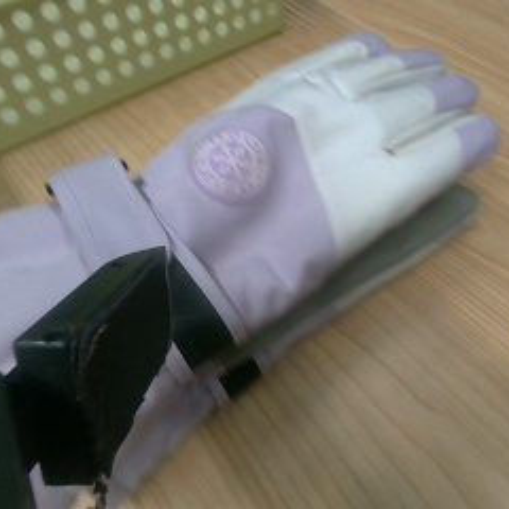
**Question:** open gripper how much for the round lilac rubber badge?
1: 5.3cm
2: 21.4cm
3: 10.7cm
4: 2.7cm
**Answer:** 4

**Question:** depth of the glove at pixel [312, 164]
1: 2.4cm
2: 17.8cm
3: 4.7cm
4: 9.1cm
**Answer:** 2

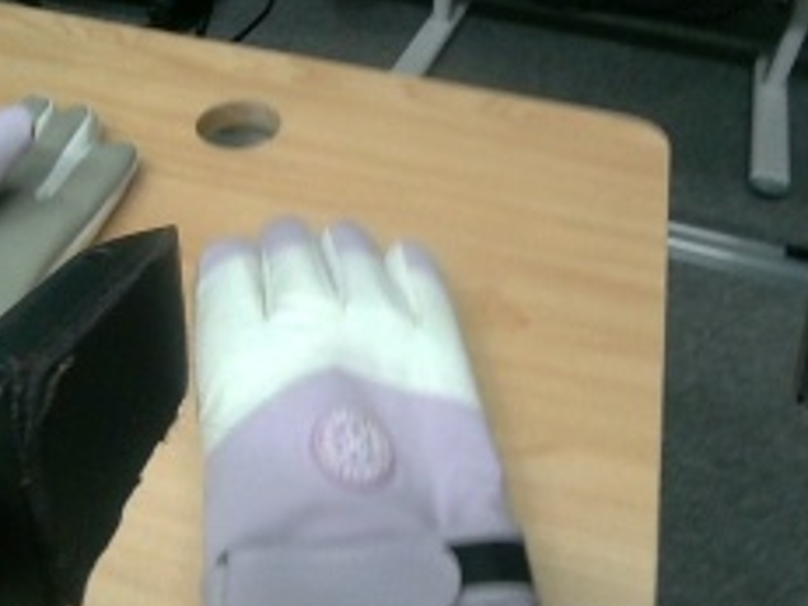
**Question:** open gripper how much for the round embossed badge?
1: 5.3cm
2: 2.6cm
**Answer:** 2

**Question:** depth of the glove at pixel [369, 562]
1: 16.0cm
2: 31.6cm
3: 22.4cm
4: 11.3cm
**Answer:** 3

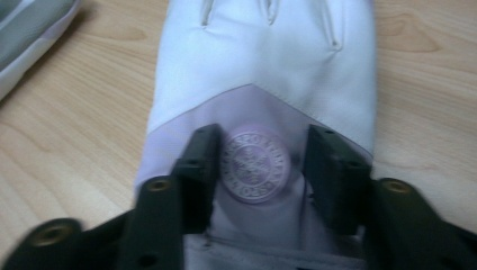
**Question:** depth of the glove at pixel [266, 72]
1: 2.7cm
2: 5.1cm
3: 9.7cm
4: 18.3cm
**Answer:** 3

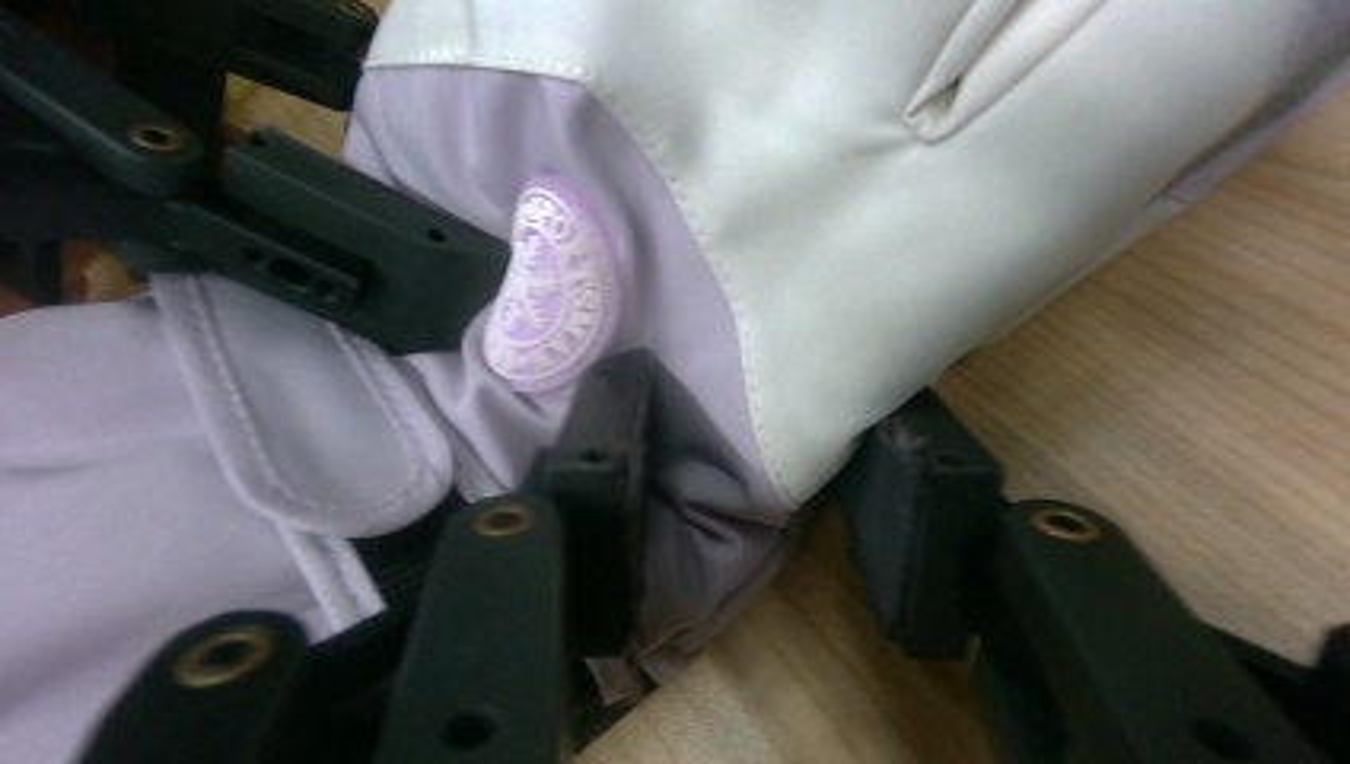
**Question:** depth of the round pale lilac badge
1: 8.8cm
2: 4.3cm
**Answer:** 1

